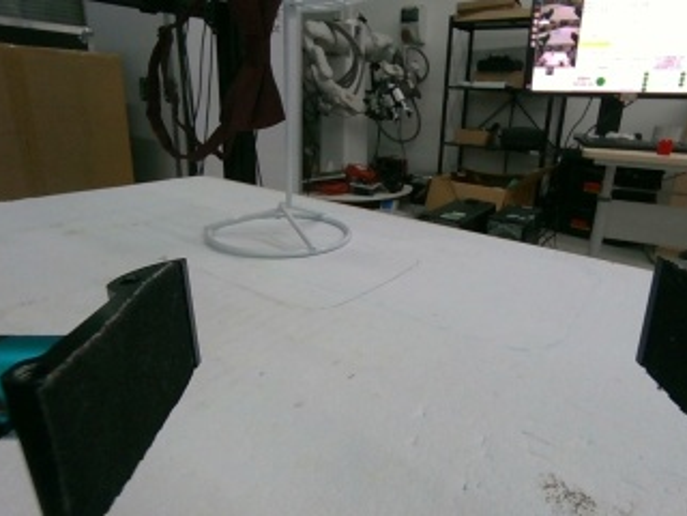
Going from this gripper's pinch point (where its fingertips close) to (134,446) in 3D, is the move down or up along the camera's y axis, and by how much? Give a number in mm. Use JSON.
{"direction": "down", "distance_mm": 23}

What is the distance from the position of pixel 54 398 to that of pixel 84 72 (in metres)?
1.895

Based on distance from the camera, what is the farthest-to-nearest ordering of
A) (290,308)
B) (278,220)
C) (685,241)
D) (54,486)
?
(685,241)
(278,220)
(290,308)
(54,486)

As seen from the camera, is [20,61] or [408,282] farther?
[20,61]

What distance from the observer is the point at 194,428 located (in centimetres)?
19.6

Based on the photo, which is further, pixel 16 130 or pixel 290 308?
pixel 16 130

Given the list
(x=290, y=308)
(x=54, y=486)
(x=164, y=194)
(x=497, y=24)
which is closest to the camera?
(x=54, y=486)

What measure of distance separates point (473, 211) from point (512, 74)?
1.583 m

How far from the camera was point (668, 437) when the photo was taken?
190mm

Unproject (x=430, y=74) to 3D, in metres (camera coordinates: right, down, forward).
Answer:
(0.623, -1.308, 3.288)

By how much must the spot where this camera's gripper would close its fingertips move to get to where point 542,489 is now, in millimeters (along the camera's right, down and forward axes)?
(58, 78, 54)

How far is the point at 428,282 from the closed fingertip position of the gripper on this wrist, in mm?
241

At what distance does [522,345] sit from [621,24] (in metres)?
1.602

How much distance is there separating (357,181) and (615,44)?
1886mm

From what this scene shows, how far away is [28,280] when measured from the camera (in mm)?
341

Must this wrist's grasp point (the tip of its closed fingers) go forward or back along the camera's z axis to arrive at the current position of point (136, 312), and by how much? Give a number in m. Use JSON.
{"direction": "back", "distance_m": 0.035}

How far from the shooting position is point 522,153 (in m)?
3.074

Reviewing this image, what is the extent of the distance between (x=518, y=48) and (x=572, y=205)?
1083 millimetres

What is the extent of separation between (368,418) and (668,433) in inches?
5.11

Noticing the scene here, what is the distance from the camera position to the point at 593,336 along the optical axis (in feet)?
0.893

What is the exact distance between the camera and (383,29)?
10.514 ft

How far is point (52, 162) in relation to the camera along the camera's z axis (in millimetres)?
1604

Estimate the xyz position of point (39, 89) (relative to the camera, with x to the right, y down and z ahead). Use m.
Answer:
(-0.967, -0.539, 1.528)

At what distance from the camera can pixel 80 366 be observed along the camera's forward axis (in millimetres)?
62

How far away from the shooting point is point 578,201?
2581 mm

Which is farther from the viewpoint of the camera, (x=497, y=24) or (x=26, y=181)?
(x=497, y=24)

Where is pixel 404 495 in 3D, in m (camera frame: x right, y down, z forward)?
(0.022, 0.084, 0.164)
